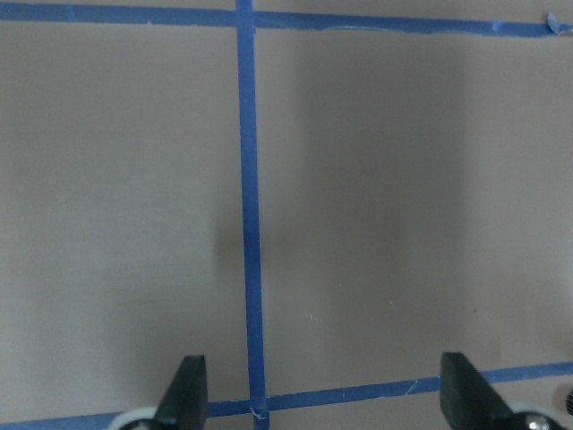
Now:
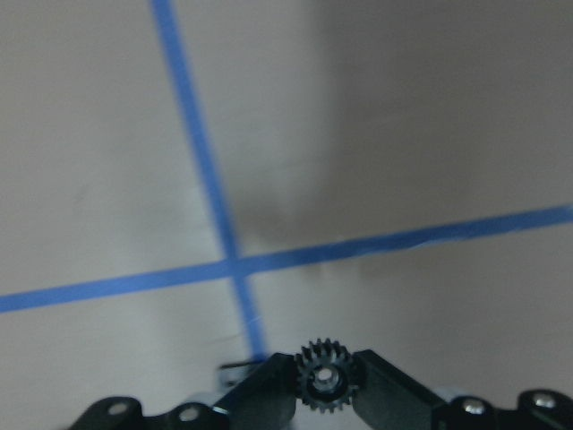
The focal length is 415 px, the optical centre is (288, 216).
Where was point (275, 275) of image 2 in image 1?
out of view
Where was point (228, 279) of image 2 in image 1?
out of view
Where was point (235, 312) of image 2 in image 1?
out of view
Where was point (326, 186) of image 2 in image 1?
out of view
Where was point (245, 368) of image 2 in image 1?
out of view
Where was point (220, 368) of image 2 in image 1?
out of view
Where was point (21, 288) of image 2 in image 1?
out of view
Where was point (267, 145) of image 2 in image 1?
out of view
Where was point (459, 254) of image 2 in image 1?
out of view
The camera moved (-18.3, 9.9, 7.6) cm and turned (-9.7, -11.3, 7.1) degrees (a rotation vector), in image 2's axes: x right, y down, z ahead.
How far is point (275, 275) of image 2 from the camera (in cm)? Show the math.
Same point in image 1: out of view, so can't triangulate
Estimated depth ~ 21.9 cm
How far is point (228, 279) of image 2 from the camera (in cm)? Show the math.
Same point in image 1: out of view, so can't triangulate
Estimated depth ~ 22.0 cm
